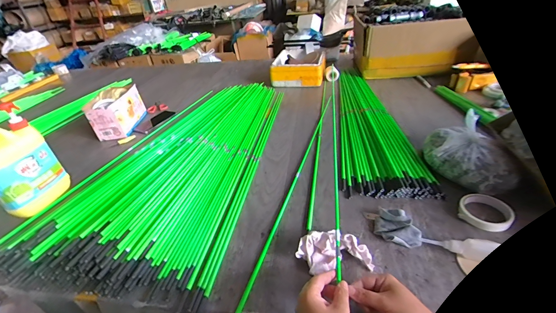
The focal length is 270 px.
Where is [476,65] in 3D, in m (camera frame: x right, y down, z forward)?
(0.664, -0.303, 0.899)

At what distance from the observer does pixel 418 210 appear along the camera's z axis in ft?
1.807

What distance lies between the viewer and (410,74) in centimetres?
105.1

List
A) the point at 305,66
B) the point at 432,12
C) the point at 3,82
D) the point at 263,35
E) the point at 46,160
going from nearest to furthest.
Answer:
the point at 46,160 → the point at 432,12 → the point at 305,66 → the point at 3,82 → the point at 263,35

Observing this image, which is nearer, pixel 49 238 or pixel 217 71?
pixel 49 238

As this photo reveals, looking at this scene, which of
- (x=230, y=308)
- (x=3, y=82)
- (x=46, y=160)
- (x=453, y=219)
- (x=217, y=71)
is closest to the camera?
(x=230, y=308)

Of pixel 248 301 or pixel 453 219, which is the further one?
pixel 453 219

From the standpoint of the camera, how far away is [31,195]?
2.092ft

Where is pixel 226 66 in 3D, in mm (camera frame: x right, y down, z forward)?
(-254, -444, 1324)

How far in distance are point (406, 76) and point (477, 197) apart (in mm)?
662

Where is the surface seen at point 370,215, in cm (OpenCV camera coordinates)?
(19.2, 12.3, 55.7)

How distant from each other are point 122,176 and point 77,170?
0.175m

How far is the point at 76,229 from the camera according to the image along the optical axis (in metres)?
0.585

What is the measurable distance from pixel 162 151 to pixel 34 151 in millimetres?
291

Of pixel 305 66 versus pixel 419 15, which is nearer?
pixel 419 15

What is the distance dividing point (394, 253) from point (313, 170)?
10.85 inches

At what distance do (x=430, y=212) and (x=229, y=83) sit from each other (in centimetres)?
104.1

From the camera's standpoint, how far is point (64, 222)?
0.592 meters

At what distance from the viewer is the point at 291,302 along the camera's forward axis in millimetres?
435

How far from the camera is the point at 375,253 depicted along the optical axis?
49.0 cm

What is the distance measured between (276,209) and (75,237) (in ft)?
1.397

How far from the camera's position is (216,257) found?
0.522m

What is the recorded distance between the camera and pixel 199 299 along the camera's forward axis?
45.4cm
